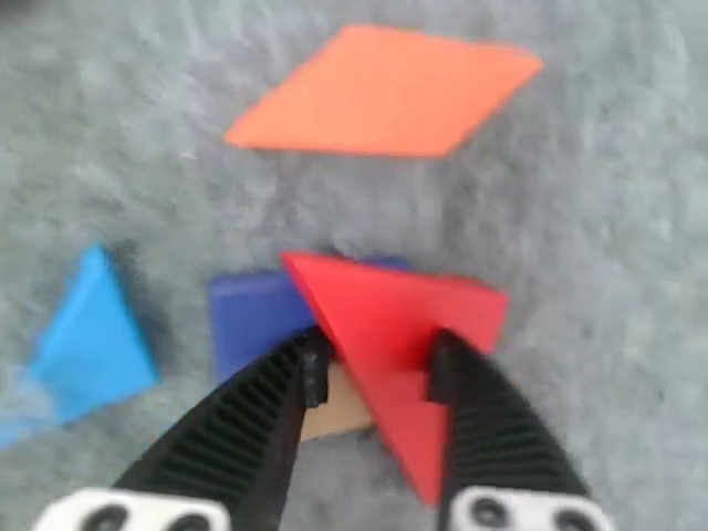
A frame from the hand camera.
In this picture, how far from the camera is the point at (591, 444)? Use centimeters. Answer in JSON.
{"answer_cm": 17.6}
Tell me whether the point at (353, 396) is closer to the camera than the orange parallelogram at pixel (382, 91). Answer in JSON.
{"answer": false}
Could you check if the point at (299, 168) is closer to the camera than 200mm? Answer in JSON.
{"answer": true}
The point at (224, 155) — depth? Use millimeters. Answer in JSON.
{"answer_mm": 109}
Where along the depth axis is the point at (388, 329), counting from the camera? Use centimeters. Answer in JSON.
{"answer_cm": 11.9}
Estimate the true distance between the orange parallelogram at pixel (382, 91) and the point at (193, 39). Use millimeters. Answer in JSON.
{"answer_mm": 40}
